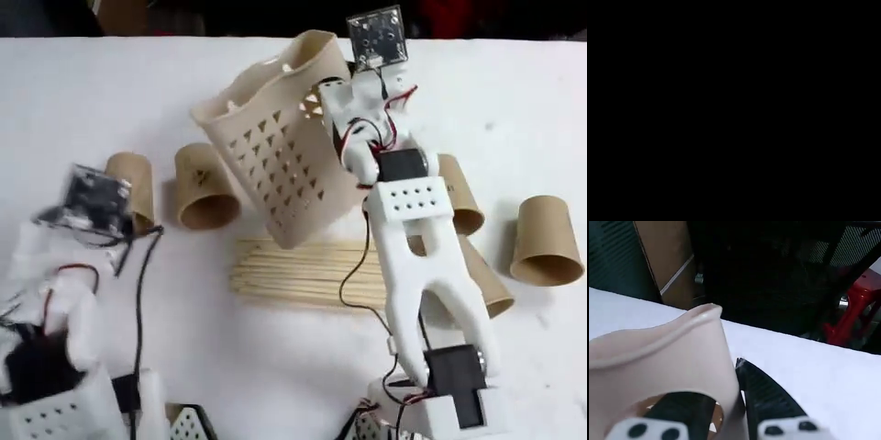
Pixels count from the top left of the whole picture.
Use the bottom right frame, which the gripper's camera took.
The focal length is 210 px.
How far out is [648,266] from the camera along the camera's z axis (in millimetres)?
992

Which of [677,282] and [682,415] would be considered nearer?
[682,415]

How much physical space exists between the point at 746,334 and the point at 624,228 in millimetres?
786

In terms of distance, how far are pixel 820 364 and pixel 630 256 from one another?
0.918m

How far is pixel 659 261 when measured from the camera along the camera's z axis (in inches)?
40.71

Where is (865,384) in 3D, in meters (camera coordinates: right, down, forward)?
(0.205, 0.087, 0.338)

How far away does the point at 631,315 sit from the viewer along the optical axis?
40.3 cm

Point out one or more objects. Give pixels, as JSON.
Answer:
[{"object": "basket wall", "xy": [681, 353]}]

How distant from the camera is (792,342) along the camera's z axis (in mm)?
390

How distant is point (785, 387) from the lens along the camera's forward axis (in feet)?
1.057

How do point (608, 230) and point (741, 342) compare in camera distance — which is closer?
point (741, 342)

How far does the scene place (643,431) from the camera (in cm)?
7.3

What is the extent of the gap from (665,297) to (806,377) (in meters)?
0.980

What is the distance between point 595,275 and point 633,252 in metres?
0.209

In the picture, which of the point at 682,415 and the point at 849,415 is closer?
the point at 682,415

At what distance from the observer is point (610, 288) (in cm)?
86.4

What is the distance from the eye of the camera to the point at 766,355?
14.33 inches

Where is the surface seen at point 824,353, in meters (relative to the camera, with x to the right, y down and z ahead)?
(0.155, 0.041, 0.378)
